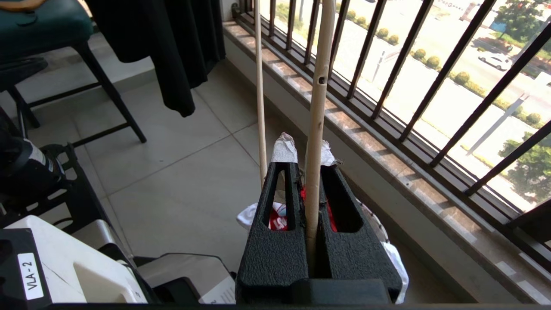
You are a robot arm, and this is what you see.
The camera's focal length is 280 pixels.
is the camera less than 20 inches away from the spot at (169, 171)
True or false?
false
what is distance between the spot at (130, 181) and the spot at (338, 130)
A rough figure will do. Tell me briefly.
Approximately 35 inches.
Estimate the distance from the camera to the spot at (26, 23). A rough figure will do. Answer in a sentence.
It's 32 inches away.
